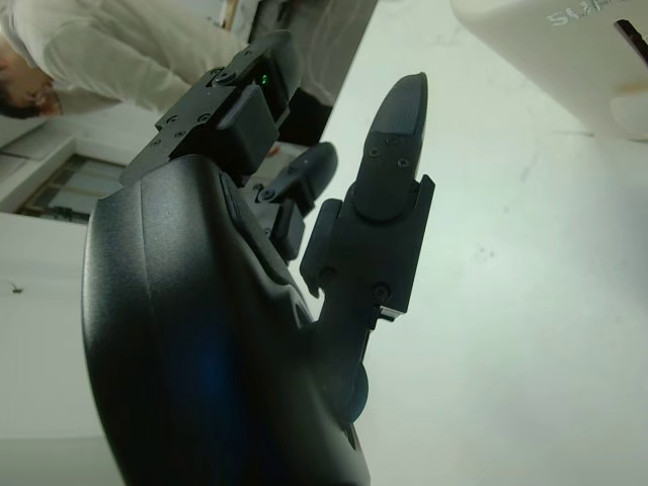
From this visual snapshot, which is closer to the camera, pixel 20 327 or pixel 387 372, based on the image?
pixel 387 372

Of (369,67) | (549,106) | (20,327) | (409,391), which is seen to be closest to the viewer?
(549,106)

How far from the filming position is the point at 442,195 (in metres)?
0.295

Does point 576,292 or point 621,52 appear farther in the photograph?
point 576,292

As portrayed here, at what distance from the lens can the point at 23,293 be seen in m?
2.210

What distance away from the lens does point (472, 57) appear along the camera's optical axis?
0.975 ft

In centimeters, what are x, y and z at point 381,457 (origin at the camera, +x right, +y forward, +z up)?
(6.5, 29.7, -22.0)

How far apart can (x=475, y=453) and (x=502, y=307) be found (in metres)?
0.112

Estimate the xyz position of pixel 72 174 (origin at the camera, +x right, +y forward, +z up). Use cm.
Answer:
(-308.9, 379.7, 76.4)

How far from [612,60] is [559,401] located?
0.194 metres

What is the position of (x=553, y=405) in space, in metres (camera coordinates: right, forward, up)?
(0.154, 0.191, -0.110)

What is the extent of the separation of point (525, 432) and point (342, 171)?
361 mm

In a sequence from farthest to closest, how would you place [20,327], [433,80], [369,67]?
1. [20,327]
2. [369,67]
3. [433,80]

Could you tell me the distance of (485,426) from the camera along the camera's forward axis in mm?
222

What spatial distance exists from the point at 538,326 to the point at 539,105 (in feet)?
0.554

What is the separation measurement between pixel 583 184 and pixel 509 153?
61 mm

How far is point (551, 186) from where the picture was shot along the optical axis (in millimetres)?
217

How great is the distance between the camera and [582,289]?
0.190 meters

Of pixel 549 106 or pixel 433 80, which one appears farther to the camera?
pixel 433 80

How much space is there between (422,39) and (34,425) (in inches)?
91.86

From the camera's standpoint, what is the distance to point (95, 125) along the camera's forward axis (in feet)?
12.876

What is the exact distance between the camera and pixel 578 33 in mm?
109

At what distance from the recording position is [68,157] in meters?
3.933
